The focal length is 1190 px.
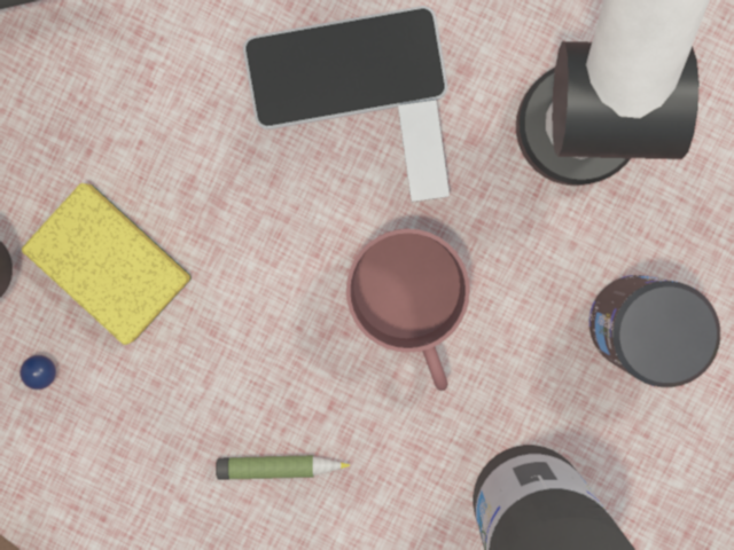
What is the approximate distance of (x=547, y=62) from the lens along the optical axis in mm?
915

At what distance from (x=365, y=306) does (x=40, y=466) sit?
286mm

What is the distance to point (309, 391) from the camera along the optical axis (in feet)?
3.049

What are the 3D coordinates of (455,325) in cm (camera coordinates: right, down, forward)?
(6.3, 3.6, 84.4)

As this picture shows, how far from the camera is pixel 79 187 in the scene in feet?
2.950

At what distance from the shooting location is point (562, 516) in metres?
0.700

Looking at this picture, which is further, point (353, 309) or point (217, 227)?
point (217, 227)

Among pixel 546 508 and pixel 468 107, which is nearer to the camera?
pixel 546 508

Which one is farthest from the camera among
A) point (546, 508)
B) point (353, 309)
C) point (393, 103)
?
point (393, 103)

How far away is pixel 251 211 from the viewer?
924 millimetres

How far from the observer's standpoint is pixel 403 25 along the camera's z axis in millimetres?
908

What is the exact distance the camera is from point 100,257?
90.1 centimetres

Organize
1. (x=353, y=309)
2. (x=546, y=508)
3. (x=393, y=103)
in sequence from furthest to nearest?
(x=393, y=103) → (x=353, y=309) → (x=546, y=508)

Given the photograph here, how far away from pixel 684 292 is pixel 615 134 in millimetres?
160

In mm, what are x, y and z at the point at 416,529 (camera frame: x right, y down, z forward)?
(39, 200, 932)

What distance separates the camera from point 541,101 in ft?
2.891

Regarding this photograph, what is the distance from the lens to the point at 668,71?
65.9 centimetres

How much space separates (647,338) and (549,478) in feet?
0.382

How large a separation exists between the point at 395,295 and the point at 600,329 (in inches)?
6.30

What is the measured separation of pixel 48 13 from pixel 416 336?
380 mm

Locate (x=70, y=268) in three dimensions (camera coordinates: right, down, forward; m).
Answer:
(-0.225, -0.005, 0.902)

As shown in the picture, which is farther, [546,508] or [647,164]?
[647,164]

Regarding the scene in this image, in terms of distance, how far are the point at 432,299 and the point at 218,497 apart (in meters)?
0.230
